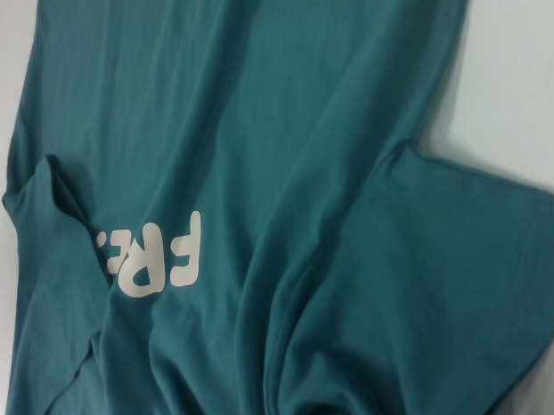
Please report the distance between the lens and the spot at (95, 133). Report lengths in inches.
18.6 in.
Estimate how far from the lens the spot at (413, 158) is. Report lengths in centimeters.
23.7 cm.
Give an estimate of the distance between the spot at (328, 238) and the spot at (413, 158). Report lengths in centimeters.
5.6 cm.
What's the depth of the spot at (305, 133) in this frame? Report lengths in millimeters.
290 mm.
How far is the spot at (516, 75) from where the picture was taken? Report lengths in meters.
0.214 m.
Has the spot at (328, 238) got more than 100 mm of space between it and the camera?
Yep.
